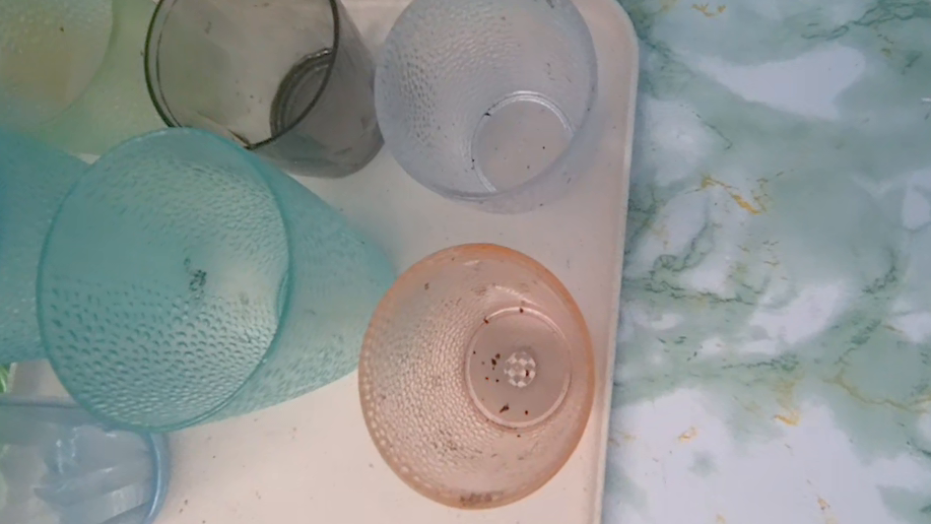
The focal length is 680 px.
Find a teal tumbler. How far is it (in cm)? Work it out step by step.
Location: (208, 283)
Edges: (129, 424), (275, 169)
Apparent size = sqrt((275 - 129)**2 + (424 - 169)**2) = 294 px
Physical size ~ 7.6 cm
Depth = focal length * physical size / apparent size = 680 * 7.6 / 294 = 17.6 cm
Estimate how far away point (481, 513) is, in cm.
27.4
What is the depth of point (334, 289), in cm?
20.6
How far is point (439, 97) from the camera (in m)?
0.264
